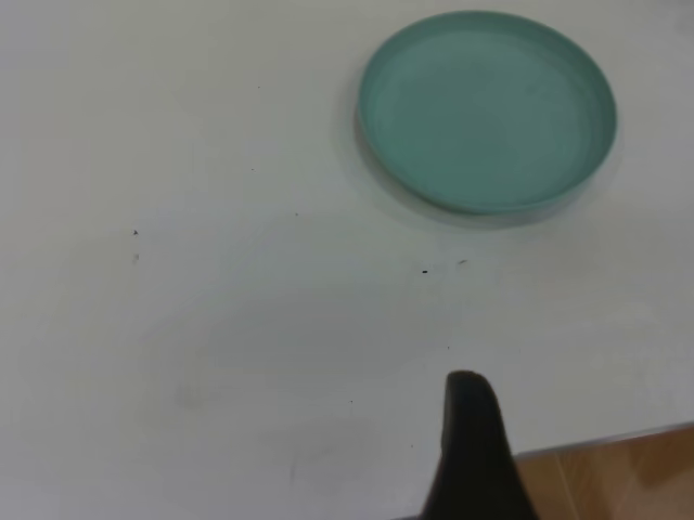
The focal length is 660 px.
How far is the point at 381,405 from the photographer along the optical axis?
1.403 feet

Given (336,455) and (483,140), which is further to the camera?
(483,140)

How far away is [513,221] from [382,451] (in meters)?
0.195

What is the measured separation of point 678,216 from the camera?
496 mm

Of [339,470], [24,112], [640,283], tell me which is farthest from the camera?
[24,112]

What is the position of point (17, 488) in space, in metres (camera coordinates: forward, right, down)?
(0.404, -0.203, 0.133)

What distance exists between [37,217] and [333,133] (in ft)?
0.749

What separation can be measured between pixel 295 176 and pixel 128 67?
0.177 metres

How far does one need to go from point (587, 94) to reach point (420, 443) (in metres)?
0.312

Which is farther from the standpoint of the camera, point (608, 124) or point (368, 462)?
point (608, 124)

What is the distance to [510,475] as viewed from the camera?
93 mm

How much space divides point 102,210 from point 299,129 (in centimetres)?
16.1

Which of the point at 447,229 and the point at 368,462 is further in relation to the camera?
the point at 447,229

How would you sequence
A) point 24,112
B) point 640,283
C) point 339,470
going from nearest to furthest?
point 339,470, point 640,283, point 24,112

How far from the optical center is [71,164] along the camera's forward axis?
51.0 centimetres

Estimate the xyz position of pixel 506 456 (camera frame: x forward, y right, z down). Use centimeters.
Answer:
(9.5, 2.2, 2.7)

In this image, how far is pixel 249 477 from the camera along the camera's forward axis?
0.408 meters

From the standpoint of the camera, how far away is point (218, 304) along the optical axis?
459 mm

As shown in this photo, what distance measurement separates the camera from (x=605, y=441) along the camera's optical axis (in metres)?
0.421

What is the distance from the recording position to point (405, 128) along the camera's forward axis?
0.525 meters

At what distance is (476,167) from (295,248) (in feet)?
0.502

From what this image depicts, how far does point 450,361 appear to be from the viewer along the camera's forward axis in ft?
1.449

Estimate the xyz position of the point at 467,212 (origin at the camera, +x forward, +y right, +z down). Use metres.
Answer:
(0.493, 0.084, -0.041)
